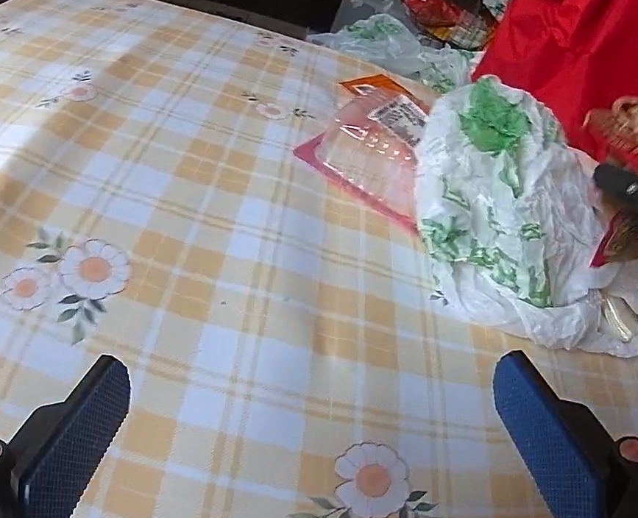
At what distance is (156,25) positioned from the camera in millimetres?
440

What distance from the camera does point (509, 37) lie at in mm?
750

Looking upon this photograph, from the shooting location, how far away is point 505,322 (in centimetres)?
27.6

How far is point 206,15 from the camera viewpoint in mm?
507

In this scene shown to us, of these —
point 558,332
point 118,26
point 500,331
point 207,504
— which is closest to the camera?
point 207,504

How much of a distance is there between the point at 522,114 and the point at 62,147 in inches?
13.12

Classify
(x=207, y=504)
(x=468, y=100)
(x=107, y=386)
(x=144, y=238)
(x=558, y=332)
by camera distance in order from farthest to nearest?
(x=468, y=100) > (x=558, y=332) > (x=144, y=238) > (x=207, y=504) > (x=107, y=386)

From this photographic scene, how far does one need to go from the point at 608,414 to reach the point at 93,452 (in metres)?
0.328

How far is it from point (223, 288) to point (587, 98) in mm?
603

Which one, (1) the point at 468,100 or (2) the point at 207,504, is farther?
(1) the point at 468,100

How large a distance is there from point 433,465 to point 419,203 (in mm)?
164

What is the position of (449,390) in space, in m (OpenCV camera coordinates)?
(0.074, 0.075, 0.243)

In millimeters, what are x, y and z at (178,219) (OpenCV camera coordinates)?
(-83, -23, 260)

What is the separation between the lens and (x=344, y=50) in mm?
1137

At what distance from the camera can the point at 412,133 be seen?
0.357 m

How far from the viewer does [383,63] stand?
43.98 inches

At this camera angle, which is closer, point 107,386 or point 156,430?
point 107,386

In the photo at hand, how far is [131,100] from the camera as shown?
0.325 metres

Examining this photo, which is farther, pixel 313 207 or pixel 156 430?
pixel 313 207

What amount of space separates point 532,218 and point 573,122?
449 mm

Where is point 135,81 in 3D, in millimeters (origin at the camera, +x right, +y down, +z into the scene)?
(-159, -152, 347)

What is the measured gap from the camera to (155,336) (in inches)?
8.06

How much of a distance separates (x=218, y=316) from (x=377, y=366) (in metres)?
0.088
